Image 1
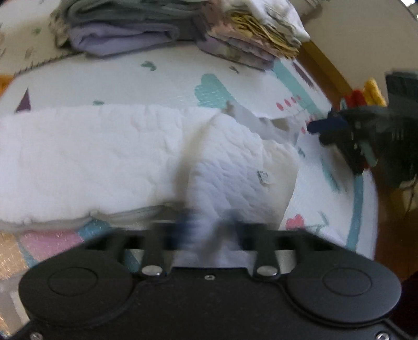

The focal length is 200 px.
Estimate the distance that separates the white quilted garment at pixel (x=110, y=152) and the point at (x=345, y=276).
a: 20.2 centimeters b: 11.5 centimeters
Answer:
a: 20.2 centimeters
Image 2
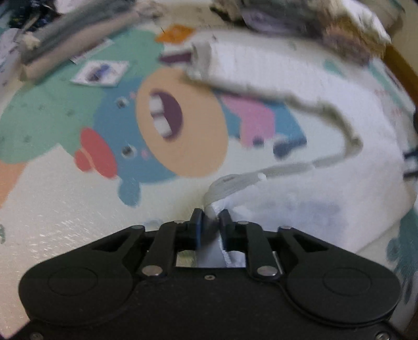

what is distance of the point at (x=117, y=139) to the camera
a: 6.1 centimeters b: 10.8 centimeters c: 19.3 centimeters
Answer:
c: 19.3 centimeters
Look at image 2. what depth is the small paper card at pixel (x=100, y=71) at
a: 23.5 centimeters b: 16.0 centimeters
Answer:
a: 23.5 centimeters
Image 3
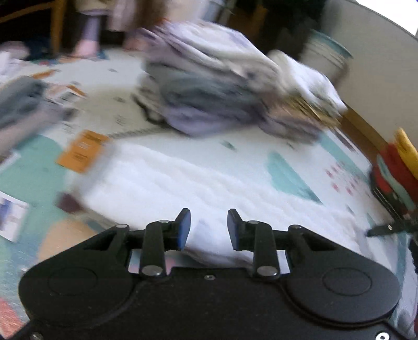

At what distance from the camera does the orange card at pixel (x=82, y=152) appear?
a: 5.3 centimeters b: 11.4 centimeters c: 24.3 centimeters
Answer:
c: 24.3 centimeters
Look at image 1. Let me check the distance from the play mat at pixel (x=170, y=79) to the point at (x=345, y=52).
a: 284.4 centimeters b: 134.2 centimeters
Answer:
b: 134.2 centimeters
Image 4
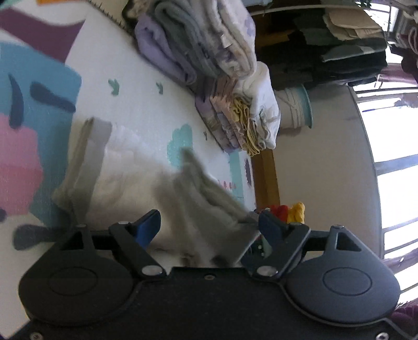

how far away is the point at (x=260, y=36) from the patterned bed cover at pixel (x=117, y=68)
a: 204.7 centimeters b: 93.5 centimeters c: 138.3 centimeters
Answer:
c: 138.3 centimeters
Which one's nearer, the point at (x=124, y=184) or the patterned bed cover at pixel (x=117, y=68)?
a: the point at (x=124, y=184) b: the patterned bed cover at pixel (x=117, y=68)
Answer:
a: the point at (x=124, y=184)
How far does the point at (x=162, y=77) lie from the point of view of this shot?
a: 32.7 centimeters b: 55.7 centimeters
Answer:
a: 32.7 centimeters
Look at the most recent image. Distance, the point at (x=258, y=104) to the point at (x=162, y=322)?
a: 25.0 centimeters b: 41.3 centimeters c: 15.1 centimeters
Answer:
b: 41.3 centimeters
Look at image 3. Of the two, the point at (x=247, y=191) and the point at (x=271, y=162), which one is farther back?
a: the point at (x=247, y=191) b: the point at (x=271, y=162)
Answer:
b: the point at (x=271, y=162)
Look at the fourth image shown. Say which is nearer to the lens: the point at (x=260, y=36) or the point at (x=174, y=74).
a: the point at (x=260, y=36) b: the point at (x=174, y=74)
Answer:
b: the point at (x=174, y=74)
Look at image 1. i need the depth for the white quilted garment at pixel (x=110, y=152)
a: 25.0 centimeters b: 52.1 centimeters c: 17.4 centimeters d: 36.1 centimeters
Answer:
c: 17.4 centimeters
